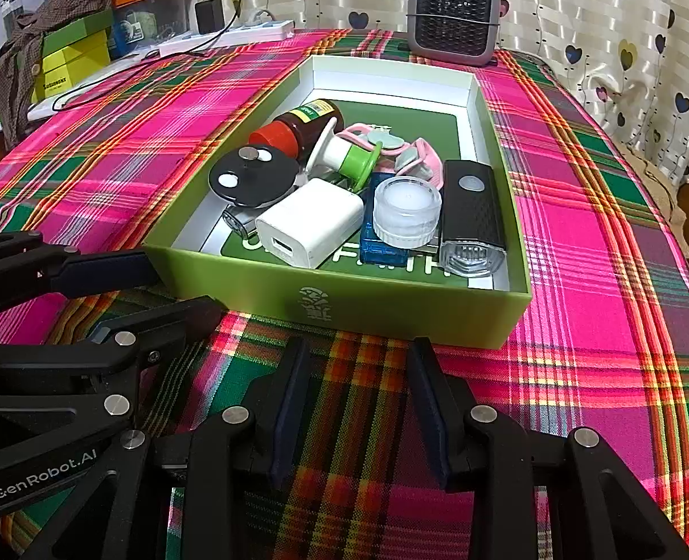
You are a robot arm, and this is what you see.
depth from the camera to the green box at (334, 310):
126 mm.
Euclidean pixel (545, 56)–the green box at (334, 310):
790 mm.
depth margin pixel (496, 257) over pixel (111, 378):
54 mm.
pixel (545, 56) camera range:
556 mm.
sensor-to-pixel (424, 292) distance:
109 mm.
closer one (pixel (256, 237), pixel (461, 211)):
Pixel (461, 211).
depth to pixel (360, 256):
157 mm.
